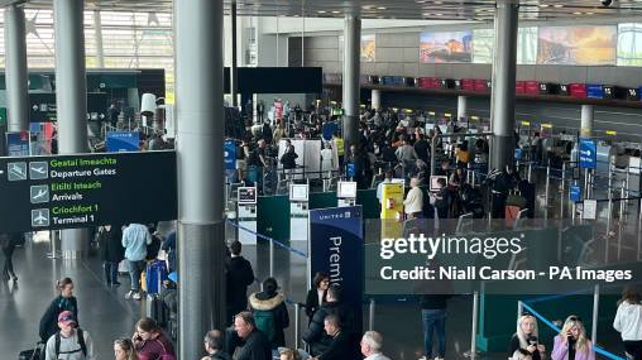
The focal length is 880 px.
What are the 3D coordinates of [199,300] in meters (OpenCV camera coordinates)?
(-1.37, 1.35, 9.91)

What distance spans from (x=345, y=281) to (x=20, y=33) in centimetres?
1343

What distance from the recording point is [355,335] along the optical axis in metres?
8.58

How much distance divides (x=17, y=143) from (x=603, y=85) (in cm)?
1828

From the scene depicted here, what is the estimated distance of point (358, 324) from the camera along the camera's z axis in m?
10.2

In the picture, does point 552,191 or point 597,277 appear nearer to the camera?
point 597,277

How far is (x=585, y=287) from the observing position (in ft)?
42.3

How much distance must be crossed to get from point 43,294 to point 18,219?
4.98 m

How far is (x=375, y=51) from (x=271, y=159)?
20505 mm

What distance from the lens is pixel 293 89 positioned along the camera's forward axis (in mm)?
29767

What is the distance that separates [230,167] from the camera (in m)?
19.5

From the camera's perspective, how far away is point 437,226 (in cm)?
1642

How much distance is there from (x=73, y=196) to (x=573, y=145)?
2117cm

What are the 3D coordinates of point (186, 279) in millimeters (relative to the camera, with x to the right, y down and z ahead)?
(-1513, 1123, 9901)

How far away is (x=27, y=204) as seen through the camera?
9.34 m

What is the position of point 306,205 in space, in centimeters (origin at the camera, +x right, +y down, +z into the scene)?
(-27, 48, 1664)

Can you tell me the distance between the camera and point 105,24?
40.8 m

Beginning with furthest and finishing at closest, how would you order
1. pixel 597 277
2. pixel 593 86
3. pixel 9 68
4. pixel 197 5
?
1. pixel 593 86
2. pixel 9 68
3. pixel 597 277
4. pixel 197 5

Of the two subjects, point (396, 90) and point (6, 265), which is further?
point (396, 90)

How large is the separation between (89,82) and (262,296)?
24.0 m

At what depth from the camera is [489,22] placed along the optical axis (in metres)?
32.7

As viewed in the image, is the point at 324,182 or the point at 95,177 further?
the point at 324,182

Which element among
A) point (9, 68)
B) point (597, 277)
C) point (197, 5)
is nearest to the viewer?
point (197, 5)
